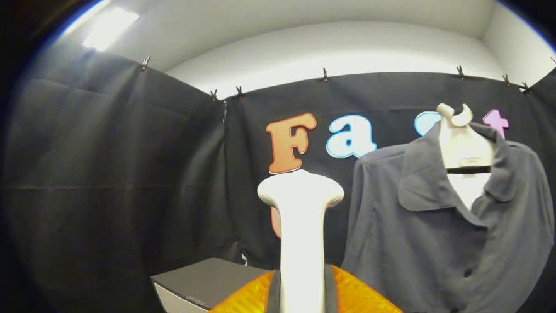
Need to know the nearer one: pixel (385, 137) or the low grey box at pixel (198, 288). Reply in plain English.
Going with the low grey box at pixel (198, 288).
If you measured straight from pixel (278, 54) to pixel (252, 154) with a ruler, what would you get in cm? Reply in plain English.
approx 142.7 cm
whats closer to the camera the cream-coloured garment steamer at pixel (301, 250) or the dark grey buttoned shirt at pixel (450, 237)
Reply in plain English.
That would be the cream-coloured garment steamer.
